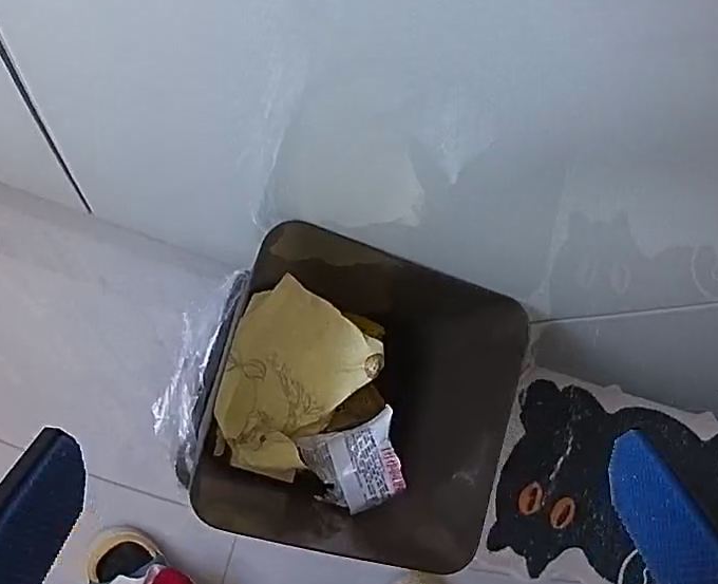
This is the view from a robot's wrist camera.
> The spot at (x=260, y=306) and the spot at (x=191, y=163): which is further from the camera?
the spot at (x=260, y=306)
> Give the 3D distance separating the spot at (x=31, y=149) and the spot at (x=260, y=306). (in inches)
8.4 in
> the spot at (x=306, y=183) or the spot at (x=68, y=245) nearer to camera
the spot at (x=306, y=183)
